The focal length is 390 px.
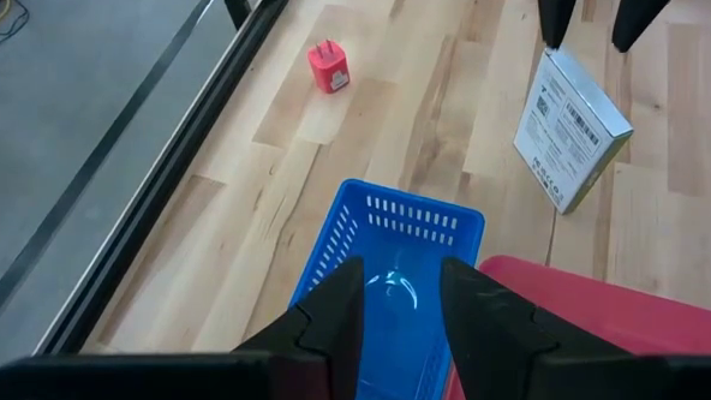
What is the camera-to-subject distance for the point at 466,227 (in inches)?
12.00

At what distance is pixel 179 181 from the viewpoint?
42.5 cm

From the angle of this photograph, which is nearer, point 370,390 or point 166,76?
point 370,390

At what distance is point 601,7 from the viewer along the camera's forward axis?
0.464m

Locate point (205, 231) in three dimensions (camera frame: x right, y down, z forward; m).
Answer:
(-0.149, 0.031, 0.392)

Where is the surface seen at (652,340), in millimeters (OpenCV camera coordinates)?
(201, 95, 253)

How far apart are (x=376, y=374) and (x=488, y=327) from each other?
25.1 cm

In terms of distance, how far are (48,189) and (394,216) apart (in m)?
1.746

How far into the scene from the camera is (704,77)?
0.399 meters

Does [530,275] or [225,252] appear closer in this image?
[530,275]

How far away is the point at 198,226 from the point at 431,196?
0.770 feet

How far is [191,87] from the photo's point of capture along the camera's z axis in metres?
1.693

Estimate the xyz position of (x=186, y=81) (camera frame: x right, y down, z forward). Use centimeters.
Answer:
(-73.3, -51.7, 171.4)

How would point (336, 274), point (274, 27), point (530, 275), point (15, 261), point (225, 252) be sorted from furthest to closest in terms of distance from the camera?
point (15, 261)
point (274, 27)
point (225, 252)
point (530, 275)
point (336, 274)

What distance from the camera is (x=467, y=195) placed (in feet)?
1.221

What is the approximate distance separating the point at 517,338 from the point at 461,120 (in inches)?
14.90

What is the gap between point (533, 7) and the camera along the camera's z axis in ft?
1.574

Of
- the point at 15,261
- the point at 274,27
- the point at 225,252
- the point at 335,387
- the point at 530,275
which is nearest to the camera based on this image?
the point at 335,387

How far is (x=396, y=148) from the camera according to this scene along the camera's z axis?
40.8cm

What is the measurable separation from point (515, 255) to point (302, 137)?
250 millimetres

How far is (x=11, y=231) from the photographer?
146.3 cm

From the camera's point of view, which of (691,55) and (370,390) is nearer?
(370,390)

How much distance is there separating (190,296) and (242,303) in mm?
52
